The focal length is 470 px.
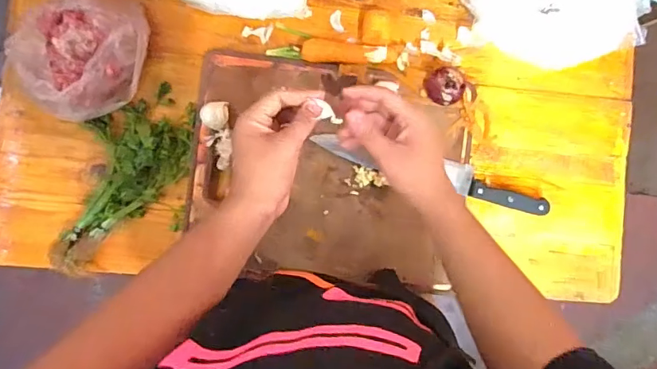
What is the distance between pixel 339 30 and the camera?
2.090 feet

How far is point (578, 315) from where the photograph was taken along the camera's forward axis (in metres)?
1.74

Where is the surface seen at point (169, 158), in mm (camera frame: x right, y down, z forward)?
(-209, -37, 652)

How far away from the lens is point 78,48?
1.937 ft

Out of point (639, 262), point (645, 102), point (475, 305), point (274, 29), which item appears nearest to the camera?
point (475, 305)

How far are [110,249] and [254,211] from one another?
338mm

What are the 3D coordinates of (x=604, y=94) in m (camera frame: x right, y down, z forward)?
(0.405, -0.132, 0.633)

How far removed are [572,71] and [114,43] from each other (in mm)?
618

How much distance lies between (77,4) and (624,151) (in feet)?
2.47

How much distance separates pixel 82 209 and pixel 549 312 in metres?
0.58

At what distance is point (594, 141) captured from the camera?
64.2 cm

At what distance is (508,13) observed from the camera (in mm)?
609

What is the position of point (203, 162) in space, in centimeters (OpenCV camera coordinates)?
(-16.2, -3.1, 64.1)

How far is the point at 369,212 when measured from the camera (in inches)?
25.18

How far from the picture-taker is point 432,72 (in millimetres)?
611

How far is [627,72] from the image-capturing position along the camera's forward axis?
0.63m

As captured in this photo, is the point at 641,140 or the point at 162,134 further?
the point at 641,140

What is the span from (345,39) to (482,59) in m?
0.20

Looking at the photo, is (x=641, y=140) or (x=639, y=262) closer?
(x=641, y=140)

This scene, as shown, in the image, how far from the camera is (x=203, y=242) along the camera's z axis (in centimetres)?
40.5

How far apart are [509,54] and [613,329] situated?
1.49 meters

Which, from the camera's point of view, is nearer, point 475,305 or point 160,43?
point 475,305

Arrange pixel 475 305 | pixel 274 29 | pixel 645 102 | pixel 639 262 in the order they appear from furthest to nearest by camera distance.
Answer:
1. pixel 639 262
2. pixel 645 102
3. pixel 274 29
4. pixel 475 305
